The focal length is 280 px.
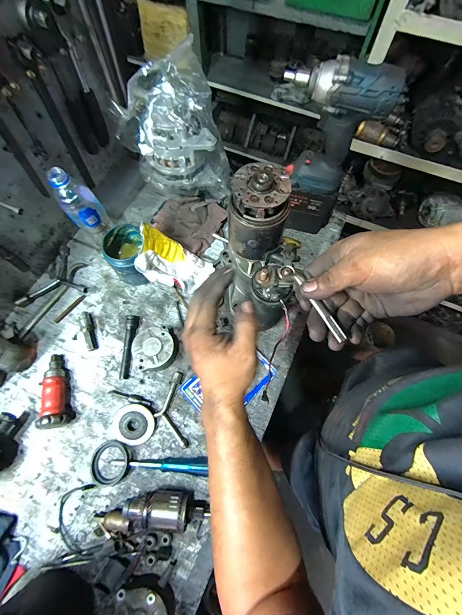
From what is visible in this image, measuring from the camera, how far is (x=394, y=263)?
0.765ft

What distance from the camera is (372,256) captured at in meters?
0.239

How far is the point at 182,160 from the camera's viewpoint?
60.7 cm

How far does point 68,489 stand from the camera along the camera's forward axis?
48.2cm

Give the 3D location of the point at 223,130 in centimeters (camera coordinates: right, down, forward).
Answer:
(-3.7, -90.8, 144.5)

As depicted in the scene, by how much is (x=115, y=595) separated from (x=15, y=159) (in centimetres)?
71.2

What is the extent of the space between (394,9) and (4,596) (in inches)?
54.89

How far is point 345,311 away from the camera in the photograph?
295 millimetres

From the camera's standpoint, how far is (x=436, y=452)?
0.223 m

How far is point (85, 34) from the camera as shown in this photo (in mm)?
487

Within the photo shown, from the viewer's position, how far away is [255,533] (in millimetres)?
301

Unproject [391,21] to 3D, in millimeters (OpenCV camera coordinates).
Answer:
(399, -714, 703)

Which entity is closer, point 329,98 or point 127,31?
point 329,98

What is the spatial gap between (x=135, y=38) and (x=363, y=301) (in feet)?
5.254

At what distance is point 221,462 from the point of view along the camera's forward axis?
32.1 centimetres

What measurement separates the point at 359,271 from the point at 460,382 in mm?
165

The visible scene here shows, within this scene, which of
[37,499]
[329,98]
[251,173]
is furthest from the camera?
[37,499]

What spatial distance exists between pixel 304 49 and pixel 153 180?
106.2 centimetres

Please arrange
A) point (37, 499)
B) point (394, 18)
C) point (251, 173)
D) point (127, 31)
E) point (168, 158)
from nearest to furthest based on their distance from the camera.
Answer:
point (251, 173)
point (37, 499)
point (168, 158)
point (394, 18)
point (127, 31)

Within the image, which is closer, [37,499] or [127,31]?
[37,499]

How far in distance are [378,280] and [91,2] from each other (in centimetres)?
64.4

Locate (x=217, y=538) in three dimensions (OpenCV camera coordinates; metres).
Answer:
(-0.016, 0.260, 0.318)

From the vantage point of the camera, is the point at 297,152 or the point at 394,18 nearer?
the point at 394,18
